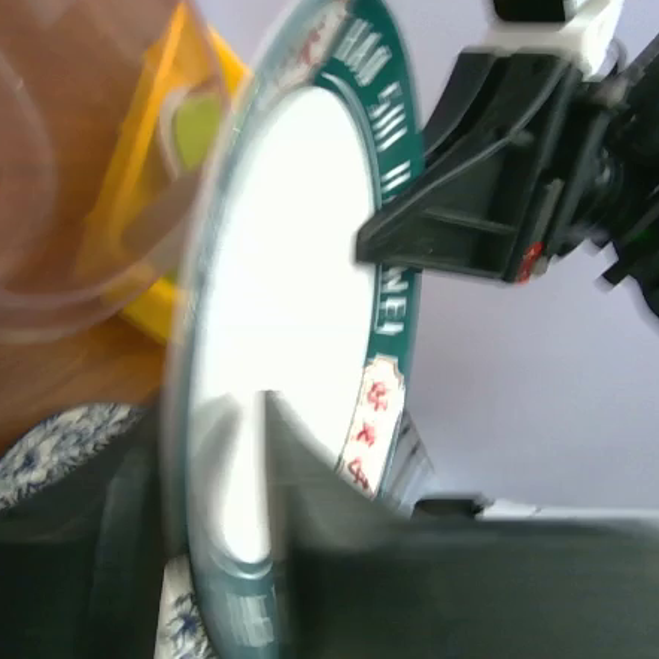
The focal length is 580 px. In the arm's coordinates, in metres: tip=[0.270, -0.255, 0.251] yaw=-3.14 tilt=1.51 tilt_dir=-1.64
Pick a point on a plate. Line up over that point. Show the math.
Plate: at (284, 316)
Where the gripper would land: (220, 402)
Error right in the image ≈ 0.031 m
Error up in the image ≈ 0.044 m
Image right, in the arm's axes = (cos(yaw), sin(yaw)) = (cos(-3.14), sin(-3.14)) = (-1.000, -0.002)
Image up, in the arm's axes = (-sin(yaw), cos(yaw)) = (0.002, -1.000)
Move = error right * image right + error up * image up = 0.031 * (-1.000, -0.002) + 0.044 * (0.002, -1.000) = (-0.031, -0.044) m
Target = tip + move = (0.270, -0.255) + (-0.031, -0.044) = (0.239, -0.299) m
Distance to move = sqrt((-0.031)^2 + (-0.044)^2) = 0.054 m
Lined up already (within 0.02 m)? 0.054 >= 0.02, so no
